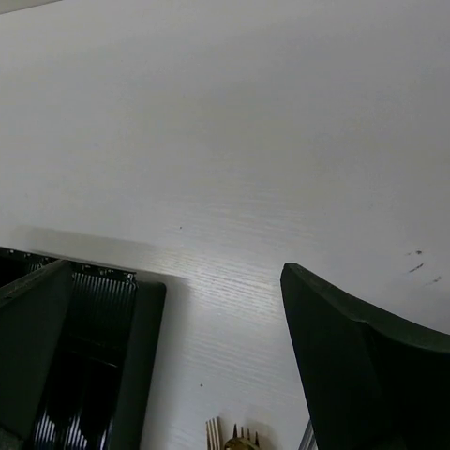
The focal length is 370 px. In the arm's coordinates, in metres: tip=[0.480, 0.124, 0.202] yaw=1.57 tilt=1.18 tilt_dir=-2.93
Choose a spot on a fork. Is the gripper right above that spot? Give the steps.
Fork: pixel (213, 426)
Going straight down, the gripper lands at: (282, 294)
Error right in the image ≈ -0.065 m
Error up in the image ≈ -0.107 m
Image right, in the arm's axes = (cos(yaw), sin(yaw)) = (cos(1.57), sin(1.57)) = (0.001, 1.000)
Image up, in the arm's axes = (-sin(yaw), cos(yaw)) = (-1.000, 0.001)
Move = error right · image right + error up · image up = -0.065 · (0.001, 1.000) + (-0.107) · (-1.000, 0.001) = (0.107, -0.065) m
Target = tip + move = (0.480, 0.124) + (0.107, -0.065) = (0.587, 0.059) m
Distance to move = √(0.107² + (-0.065)²) = 0.125 m
Lined up (within 0.02 m)? 0.125 ≥ 0.02, so no
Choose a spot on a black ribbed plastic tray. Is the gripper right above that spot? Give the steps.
Black ribbed plastic tray: pixel (94, 400)
Going straight down, the gripper lands at: (282, 294)
Error right in the image ≈ -0.158 m
Error up in the image ≈ -0.089 m
Image right, in the arm's axes = (cos(yaw), sin(yaw)) = (cos(1.57), sin(1.57)) = (0.001, 1.000)
Image up, in the arm's axes = (-sin(yaw), cos(yaw)) = (-1.000, 0.001)
Move = error right · image right + error up · image up = -0.158 · (0.001, 1.000) + (-0.089) · (-1.000, 0.001) = (0.089, -0.158) m
Target = tip + move = (0.480, 0.124) + (0.089, -0.158) = (0.569, -0.034) m
Distance to move = √(0.089² + (-0.158)²) = 0.181 m
Lined up (within 0.02 m)? 0.181 ≥ 0.02, so no
